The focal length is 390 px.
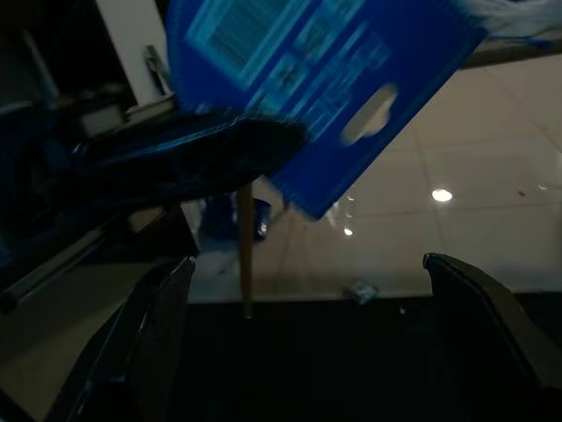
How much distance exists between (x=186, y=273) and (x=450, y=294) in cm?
6.7

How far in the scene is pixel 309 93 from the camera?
14.3cm

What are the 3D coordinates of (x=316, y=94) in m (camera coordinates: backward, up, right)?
(-0.143, 0.043, 0.013)

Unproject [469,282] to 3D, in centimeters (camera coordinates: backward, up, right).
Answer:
(-8.9, -1.6, 4.3)

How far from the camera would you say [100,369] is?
6.8cm

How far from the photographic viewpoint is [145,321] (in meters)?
0.078

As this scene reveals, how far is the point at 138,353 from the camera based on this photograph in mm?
72

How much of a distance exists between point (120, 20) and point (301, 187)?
986 millimetres

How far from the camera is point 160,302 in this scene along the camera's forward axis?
85mm

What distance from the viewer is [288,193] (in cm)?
13.4

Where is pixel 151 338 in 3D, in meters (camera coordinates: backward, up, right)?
(-0.079, -0.025, -0.026)

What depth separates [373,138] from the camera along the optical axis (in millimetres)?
136

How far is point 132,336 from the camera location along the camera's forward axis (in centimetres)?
7.4

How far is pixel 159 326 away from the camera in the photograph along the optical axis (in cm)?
8.3

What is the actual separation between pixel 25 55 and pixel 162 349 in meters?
1.002
